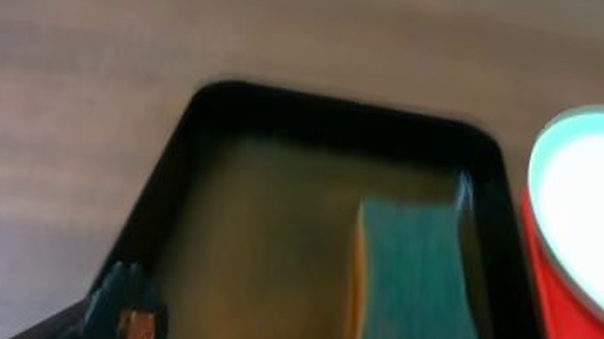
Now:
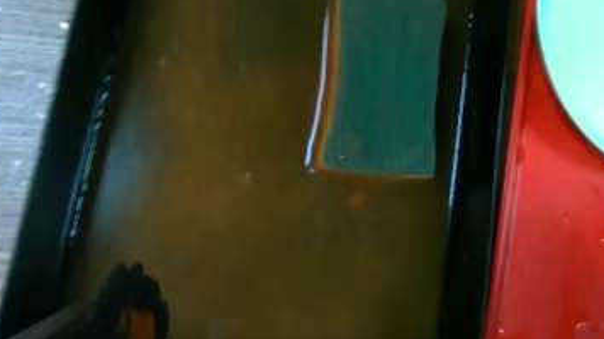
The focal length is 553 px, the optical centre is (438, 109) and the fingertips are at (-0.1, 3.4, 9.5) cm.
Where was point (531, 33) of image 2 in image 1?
[539, 248]
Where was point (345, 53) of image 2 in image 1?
[372, 254]
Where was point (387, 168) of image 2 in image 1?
out of view
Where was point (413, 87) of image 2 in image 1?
[441, 278]
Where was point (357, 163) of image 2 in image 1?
out of view
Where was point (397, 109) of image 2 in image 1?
[430, 298]
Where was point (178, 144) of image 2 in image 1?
out of view
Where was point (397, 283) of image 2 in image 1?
out of view
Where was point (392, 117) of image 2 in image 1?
[426, 306]
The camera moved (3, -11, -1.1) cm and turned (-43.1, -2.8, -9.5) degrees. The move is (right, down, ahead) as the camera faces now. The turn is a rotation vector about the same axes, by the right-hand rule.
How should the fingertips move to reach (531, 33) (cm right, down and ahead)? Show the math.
Match in image 1: (539, 248)
Lens distortion: small
With the camera's turn undone = (539, 248) rotated by (43.1, 2.8, 9.5) degrees = (591, -175)
Shift in y = -175 - 33 = -208 px
Pixels from centre = -175 - 109 = -284 px
Depth = (focal length * move down - pixels from centre * move ahead) / shift = (553 * (-11) - (-284) * (-1.1)) / (-208) = (-6083 - 312.4) / (-208) = -6395.4 / (-208) = 30.7 cm
Right of the camera = (x - centre x) * depth / focal length = (531 - 438) * 30.7 / 553 = 5.2 cm
Down from the camera = (y - centre y) * depth / focal length = (33 - 109) * 30.7 / 553 = -4.2 cm
Offset = (right, down, depth) - fingertips = (5.2, -4.2, 30.7) - (-0.1, 3.4, 9.5) = (5.3, -7.6, 21.2) cm
Between the fingers? no
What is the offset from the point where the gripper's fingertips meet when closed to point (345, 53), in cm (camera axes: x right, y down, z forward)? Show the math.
Match in image 1: (372, 254)
Lens distortion: small
With the camera's turn undone = (372, 254) rotated by (43.1, 2.8, 9.5) degrees = (408, -200)
Shift in y = -200 - 53 = -253 px
Pixels from centre = -200 - 109 = -309 px
Depth = (focal length * move down - pixels from centre * move ahead) / shift = (553 * (-11) - (-309) * (-1.1)) / (-253) = (-6083 - 339.9) / (-253) = -6422.9 / (-253) = 25.4 cm
Right of the camera = (x - centre x) * depth / focal length = (345 - 438) * 25.4 / 553 = -4.3 cm
Down from the camera = (y - centre y) * depth / focal length = (53 - 109) * 25.4 / 553 = -2.6 cm
Offset = (right, down, depth) - fingertips = (-4.3, -2.6, 25.4) - (-0.1, 3.4, 9.5) = (-4.2, -6.0, 15.9) cm
Between the fingers? no
